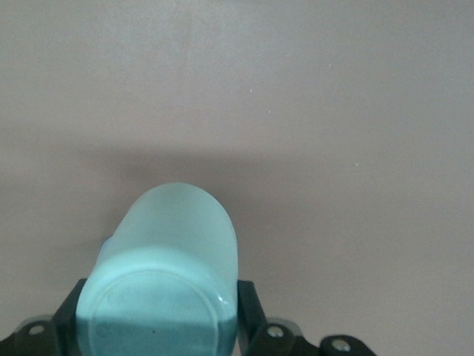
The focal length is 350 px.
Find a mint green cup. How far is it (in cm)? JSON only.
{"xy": [156, 311], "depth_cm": 11.8}
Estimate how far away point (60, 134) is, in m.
0.396
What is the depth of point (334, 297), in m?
0.448
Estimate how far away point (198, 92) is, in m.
0.386
